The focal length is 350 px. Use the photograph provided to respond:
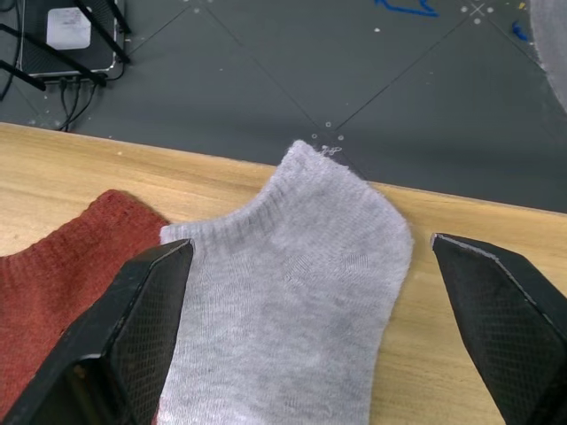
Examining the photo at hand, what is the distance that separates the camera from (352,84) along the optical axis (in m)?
0.811

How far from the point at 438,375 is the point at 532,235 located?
0.068 meters

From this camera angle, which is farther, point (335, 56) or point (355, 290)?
point (335, 56)

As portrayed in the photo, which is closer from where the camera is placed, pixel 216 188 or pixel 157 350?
pixel 157 350

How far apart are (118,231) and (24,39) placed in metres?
0.990

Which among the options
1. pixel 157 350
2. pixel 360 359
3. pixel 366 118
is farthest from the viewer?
pixel 366 118

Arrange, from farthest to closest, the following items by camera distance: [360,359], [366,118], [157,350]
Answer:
[366,118] > [360,359] > [157,350]

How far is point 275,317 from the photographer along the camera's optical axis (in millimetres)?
132

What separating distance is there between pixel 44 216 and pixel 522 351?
16.9 cm

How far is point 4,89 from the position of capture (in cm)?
85.6

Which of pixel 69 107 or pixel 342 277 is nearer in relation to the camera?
pixel 342 277

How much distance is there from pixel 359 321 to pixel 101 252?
0.349ft

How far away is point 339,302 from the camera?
0.133 metres

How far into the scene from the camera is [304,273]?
135 mm

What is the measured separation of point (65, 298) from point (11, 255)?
0.101 ft

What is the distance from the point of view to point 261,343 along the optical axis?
130 mm

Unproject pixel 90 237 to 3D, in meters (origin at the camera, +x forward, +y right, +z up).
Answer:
(0.139, -0.079, -0.011)

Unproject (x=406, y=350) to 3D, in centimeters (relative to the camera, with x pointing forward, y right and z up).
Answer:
(13.3, 4.7, -5.4)

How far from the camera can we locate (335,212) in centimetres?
13.8

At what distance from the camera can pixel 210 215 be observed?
142 mm

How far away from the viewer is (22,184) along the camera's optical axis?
14.7 centimetres

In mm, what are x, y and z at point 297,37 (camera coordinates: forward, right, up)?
(827, 32, 417)

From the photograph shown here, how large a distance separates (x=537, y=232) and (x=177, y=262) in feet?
0.459
